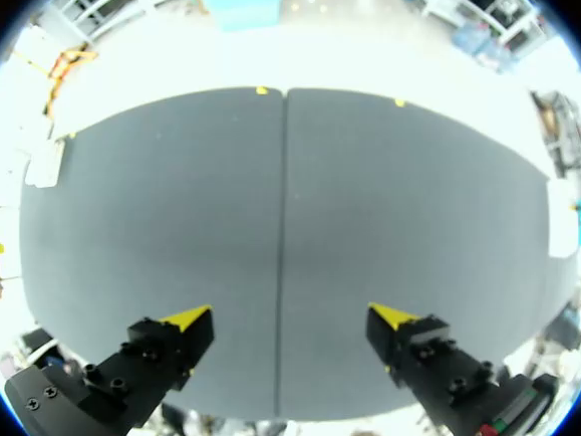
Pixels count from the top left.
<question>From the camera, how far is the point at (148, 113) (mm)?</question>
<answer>337 mm</answer>
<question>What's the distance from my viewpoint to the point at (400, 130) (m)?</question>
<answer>0.344 m</answer>
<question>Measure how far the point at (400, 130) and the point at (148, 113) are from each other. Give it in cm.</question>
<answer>50.9 cm</answer>
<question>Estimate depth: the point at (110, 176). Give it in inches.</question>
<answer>13.0 in</answer>
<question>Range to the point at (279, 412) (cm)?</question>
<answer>30.7 cm</answer>
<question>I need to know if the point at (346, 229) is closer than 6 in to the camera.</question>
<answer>No</answer>
